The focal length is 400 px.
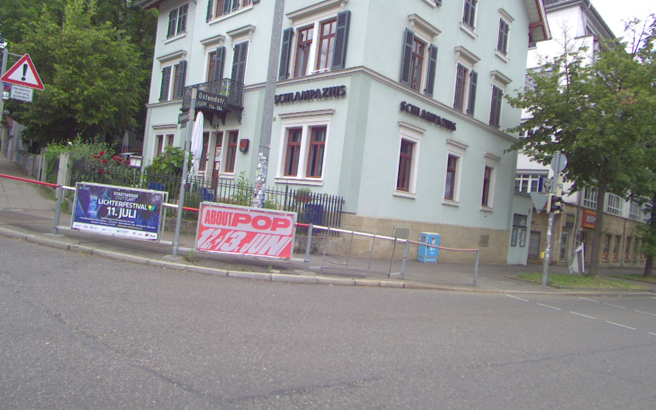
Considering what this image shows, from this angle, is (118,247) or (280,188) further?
(280,188)

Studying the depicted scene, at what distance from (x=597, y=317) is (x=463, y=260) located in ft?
26.3

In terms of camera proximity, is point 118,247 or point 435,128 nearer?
point 118,247

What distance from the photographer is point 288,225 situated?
8179 mm

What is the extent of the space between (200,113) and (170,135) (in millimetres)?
4496

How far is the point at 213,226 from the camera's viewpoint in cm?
783

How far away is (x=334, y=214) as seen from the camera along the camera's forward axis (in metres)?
12.6

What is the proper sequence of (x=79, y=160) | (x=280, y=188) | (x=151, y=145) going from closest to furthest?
(x=79, y=160) < (x=280, y=188) < (x=151, y=145)

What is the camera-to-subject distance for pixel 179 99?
19.9 m

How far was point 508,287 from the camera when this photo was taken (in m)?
11.9

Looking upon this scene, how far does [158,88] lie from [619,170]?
72.4ft

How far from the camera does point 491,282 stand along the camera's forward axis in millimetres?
12289

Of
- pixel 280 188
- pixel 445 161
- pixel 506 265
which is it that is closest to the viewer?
pixel 280 188

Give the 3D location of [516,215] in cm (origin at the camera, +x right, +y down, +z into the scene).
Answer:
(963, 53, 2061)

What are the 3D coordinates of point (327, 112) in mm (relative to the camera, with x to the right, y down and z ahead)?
(-13, -2929, 13210)

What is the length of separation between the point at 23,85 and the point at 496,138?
686 inches

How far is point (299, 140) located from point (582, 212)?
74.0ft

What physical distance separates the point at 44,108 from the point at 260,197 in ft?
62.4

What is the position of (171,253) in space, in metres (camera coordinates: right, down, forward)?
(-3.10, 0.93, 8.01)

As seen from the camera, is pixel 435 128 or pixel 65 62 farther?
pixel 65 62

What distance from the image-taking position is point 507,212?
19864mm

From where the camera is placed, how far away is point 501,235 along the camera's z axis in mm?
19496

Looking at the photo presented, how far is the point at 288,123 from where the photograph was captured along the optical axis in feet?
47.8
